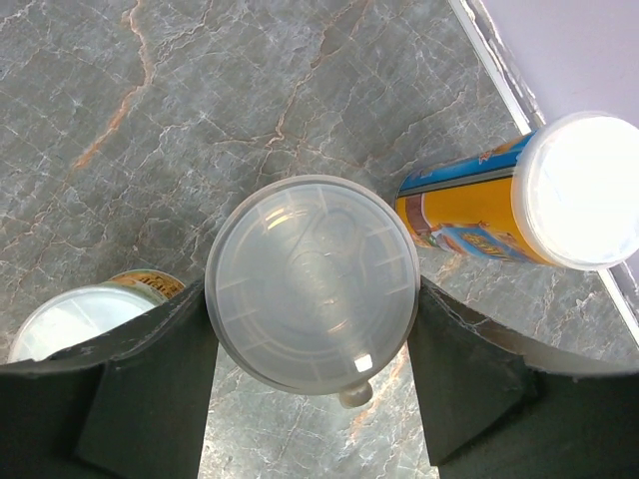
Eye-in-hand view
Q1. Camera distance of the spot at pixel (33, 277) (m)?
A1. Depth: 0.248m.

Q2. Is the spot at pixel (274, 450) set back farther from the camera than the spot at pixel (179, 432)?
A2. Yep

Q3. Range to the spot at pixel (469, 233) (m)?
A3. Close to 0.207m.

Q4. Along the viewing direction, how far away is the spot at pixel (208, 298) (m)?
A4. Close to 0.119m.

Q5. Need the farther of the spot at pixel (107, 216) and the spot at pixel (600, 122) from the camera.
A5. My answer is the spot at pixel (107, 216).

